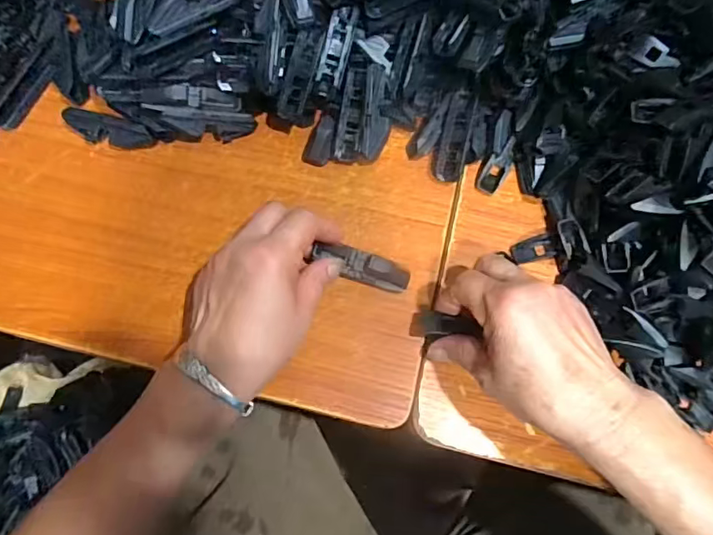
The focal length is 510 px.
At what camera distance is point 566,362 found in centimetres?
28.0

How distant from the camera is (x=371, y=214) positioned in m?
0.404

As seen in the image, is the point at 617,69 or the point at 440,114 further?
the point at 440,114

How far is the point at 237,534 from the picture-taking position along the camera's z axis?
401mm

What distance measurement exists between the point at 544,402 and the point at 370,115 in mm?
246

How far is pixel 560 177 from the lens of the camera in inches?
15.55

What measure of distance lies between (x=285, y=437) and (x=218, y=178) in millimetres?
234

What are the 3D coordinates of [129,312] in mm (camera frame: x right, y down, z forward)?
(-165, 32, 372)

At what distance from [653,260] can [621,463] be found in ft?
0.553

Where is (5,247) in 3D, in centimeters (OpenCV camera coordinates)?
(-26.7, -1.5, 38.8)

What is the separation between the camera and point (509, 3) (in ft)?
1.205

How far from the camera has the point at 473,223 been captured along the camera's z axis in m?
0.403

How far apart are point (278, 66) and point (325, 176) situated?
0.090 meters

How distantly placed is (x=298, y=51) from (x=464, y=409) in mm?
291

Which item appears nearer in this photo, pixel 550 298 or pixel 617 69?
pixel 550 298

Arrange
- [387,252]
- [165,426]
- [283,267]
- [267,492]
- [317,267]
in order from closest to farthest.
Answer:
1. [165,426]
2. [283,267]
3. [317,267]
4. [387,252]
5. [267,492]

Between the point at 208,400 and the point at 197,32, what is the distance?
0.274m

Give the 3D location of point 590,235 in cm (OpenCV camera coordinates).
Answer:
(17.6, -2.4, 38.4)

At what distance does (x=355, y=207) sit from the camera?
1.328 ft

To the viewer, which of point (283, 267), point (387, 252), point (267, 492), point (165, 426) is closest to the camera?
point (165, 426)

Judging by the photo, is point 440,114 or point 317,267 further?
point 440,114

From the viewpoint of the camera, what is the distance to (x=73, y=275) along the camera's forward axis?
0.380 m

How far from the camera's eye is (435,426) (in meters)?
0.500
